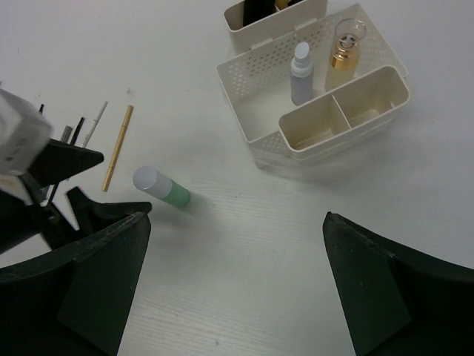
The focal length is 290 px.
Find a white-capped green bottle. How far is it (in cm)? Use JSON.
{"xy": [161, 186], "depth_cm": 34.7}
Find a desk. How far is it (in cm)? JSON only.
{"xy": [244, 282], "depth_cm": 39.1}
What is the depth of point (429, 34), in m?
0.435
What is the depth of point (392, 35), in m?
0.445
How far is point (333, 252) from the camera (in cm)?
13.1
